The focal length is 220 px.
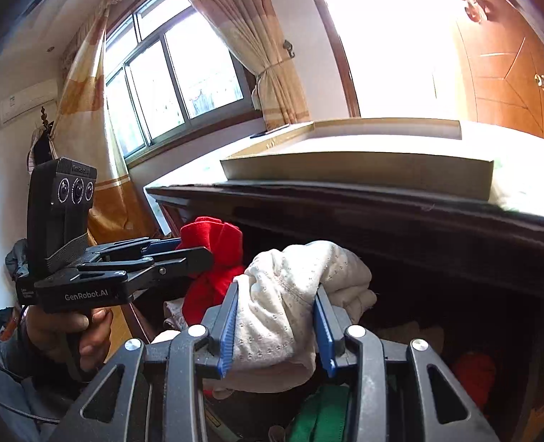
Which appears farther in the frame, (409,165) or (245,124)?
(245,124)

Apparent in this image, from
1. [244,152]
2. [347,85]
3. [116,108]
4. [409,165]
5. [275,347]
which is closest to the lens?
[275,347]

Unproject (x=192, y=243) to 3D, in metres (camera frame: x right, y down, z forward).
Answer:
(-0.058, 0.016, 0.153)

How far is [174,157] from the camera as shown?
4.808 feet

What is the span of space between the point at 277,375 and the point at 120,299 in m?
0.09

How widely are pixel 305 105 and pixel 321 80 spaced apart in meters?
0.17

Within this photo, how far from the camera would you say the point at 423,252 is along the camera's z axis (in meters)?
0.11

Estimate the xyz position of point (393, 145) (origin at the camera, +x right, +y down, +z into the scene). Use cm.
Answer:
(13.9, -8.9, 21.3)

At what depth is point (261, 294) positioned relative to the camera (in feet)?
0.31

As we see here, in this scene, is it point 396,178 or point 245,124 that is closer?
point 396,178

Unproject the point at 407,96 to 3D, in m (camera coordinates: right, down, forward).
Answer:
(0.795, -0.756, 0.962)

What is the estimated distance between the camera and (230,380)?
0.298 feet

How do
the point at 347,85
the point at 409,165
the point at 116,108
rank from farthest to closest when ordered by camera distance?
the point at 116,108 > the point at 347,85 > the point at 409,165

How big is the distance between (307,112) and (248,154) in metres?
0.97

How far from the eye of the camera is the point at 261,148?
31.7 cm

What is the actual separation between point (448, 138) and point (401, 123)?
8.4 cm

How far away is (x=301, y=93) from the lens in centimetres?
104.6

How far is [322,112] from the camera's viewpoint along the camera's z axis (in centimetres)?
109.3

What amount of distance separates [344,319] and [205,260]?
10.1cm

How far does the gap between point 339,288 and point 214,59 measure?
160.0 cm

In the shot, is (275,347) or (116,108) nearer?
(275,347)

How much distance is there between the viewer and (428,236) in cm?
10.4

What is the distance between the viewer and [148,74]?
4.219 feet
